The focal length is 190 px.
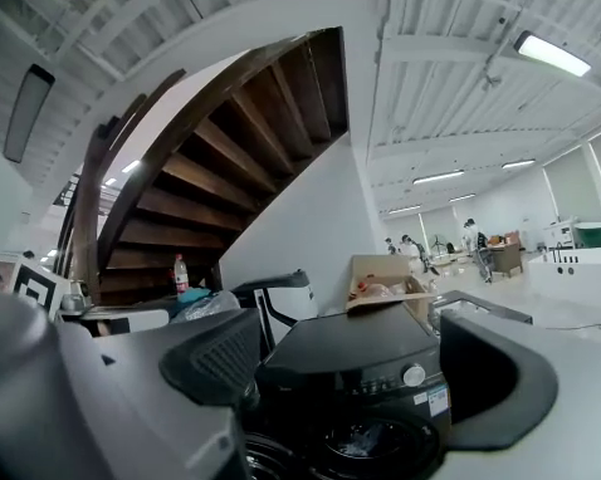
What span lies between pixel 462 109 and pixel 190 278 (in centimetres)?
382.3

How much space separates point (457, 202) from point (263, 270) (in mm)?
4829

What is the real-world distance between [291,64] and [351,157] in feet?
3.883

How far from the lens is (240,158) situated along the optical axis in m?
1.335

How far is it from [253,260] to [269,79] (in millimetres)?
1671

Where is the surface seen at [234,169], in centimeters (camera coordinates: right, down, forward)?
(-50.8, -51.8, 137.3)

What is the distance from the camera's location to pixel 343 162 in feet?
6.279

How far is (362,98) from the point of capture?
1.231 meters

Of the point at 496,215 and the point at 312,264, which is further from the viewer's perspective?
the point at 496,215

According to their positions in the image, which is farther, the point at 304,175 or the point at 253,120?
the point at 304,175

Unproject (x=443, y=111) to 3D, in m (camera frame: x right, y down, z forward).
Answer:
(1.654, -1.562, 1.557)

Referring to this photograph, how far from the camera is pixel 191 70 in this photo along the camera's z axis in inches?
33.60

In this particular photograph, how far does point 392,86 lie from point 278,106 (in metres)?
1.134

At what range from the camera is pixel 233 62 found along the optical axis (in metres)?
0.809

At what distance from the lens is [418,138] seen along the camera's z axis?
2.185 meters

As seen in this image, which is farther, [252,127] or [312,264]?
[312,264]

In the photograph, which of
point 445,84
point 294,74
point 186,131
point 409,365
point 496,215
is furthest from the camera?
point 496,215

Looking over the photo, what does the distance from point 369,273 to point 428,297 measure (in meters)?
0.717

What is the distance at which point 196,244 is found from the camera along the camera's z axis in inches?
67.30

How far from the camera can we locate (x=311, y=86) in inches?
44.16

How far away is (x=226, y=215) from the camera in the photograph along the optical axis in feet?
6.034

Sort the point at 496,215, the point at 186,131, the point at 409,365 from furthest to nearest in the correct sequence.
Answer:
the point at 496,215 > the point at 186,131 > the point at 409,365

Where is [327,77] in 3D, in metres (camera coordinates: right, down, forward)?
(0.152, -1.269, 1.176)
